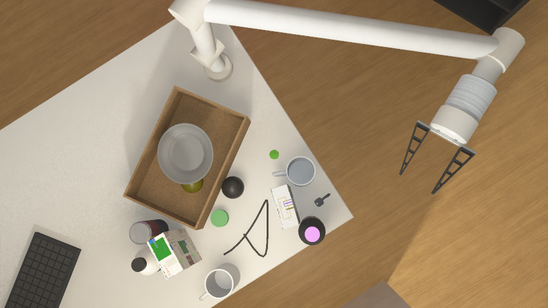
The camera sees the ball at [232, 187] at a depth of 42.7in.
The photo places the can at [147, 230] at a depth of 39.8in.
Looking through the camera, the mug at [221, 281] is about 43.9in away.
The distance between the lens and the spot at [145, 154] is 43.4in.
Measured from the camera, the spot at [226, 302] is 69.6in away.
